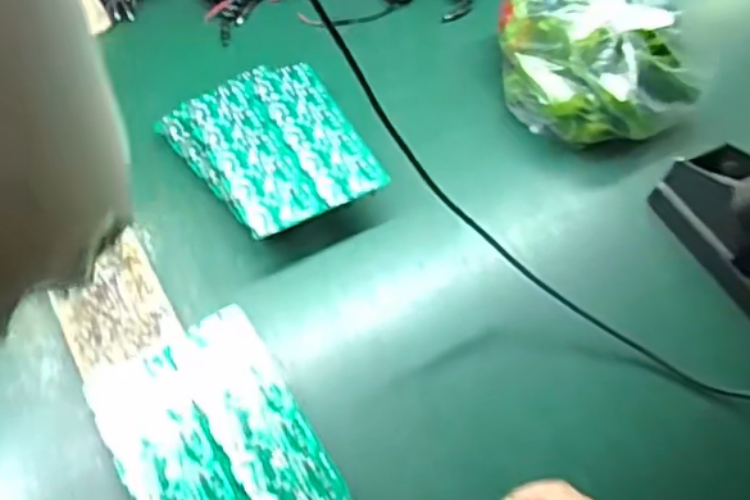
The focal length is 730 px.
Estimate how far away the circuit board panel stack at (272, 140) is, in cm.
66.4
